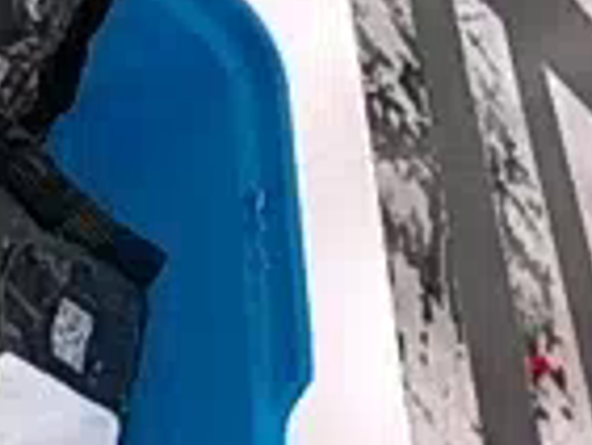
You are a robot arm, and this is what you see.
how far away is the surface at column 447, row 195 from the camera in this shot
No need to be exact.
=> ~257 cm.
Could you estimate how far the surface at column 434, row 312 is from the camera? No need to be exact.
=> ~225 cm.
Not the pixel distance, the real one: how far is the surface at column 501, row 60 from the surface at column 489, row 48? No need to be exact.
=> ~9 cm.
Which is nearer to the camera, would you say: the surface at column 489, row 48 or the surface at column 375, row 81?
=> The surface at column 375, row 81.
Identify whichever of the surface at column 216, row 98 and the surface at column 438, row 23 lies farther from the camera.
=> The surface at column 438, row 23.
I'd like the distance from the camera to the surface at column 501, row 60. No need to be exact.
=> ~342 cm.
What is the distance between the surface at column 216, row 98 and the surface at column 438, row 23, measured point to point? No need to be exact.
=> ~287 cm.
What is the true 3D distance from the surface at column 447, row 195 to the surface at column 375, row 81? No need to be exact.
=> ~37 cm.
